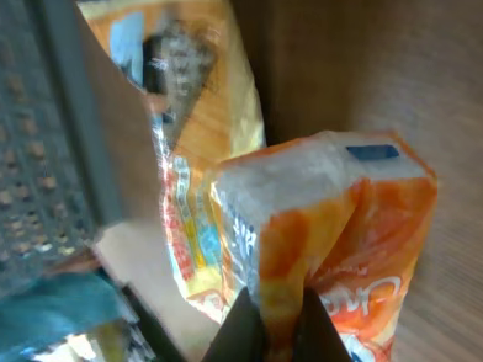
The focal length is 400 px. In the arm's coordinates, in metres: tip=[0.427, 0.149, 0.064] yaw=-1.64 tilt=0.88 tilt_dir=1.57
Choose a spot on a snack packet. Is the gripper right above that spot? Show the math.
Snack packet: at (288, 219)
Going straight down, the gripper lands at: (440, 200)
Gap right in the picture: about 0.006 m, after correcting for the viewing angle (in raw pixels, the point is left of the landing spot)
Gap up in the picture: about 0.029 m, after correcting for the viewing angle (in raw pixels, the point is below the landing spot)
Picture right, in the arm's axes = (cos(yaw), sin(yaw)) = (cos(-1.64), sin(-1.64)) = (-0.069, -0.998)
Picture up, in the arm's axes = (-sin(yaw), cos(yaw)) = (0.998, -0.069)
Move = gap right * picture right + gap up * picture up = 0.006 * (-0.069, -0.998) + 0.029 * (0.998, -0.069) = (0.029, -0.008) m
Target = tip + move = (0.427, 0.149) + (0.029, -0.008) = (0.456, 0.141) m
Distance to move = sqrt(0.029^2 + (-0.008)^2) = 0.030 m
Lined up (within 0.02 m)? 0.030 >= 0.02, so no
